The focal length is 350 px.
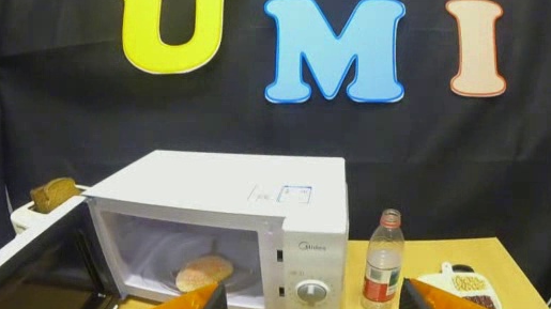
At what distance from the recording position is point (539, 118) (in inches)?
27.76

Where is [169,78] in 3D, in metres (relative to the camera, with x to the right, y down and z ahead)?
(-0.274, -0.217, 0.829)

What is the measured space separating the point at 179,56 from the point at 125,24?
7.88 inches

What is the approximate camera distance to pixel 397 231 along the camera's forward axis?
0.49 metres

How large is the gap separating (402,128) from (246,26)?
0.48 meters

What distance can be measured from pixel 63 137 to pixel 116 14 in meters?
0.41

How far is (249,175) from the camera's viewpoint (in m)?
0.56

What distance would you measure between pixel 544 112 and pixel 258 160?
0.76 metres

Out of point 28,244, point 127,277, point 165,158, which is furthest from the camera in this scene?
point 165,158

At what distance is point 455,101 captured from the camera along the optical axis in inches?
29.55

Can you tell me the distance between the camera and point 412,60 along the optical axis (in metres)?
0.75

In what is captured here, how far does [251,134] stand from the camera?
0.84 meters

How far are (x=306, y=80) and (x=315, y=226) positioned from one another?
495mm

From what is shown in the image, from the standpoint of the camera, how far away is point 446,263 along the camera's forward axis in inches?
24.42

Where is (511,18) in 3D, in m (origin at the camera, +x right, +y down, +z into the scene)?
(0.615, -0.409, 0.678)

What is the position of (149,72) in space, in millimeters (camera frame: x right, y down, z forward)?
(-333, -239, 829)

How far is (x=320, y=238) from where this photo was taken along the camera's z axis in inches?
15.67

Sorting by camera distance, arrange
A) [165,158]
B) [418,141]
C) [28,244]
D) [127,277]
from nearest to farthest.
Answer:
[28,244] < [127,277] < [165,158] < [418,141]

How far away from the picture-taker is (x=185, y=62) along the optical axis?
810 millimetres

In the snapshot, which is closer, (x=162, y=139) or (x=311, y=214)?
(x=311, y=214)

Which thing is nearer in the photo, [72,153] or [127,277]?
[127,277]

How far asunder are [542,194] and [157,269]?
3.178ft

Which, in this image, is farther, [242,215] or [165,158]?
[165,158]
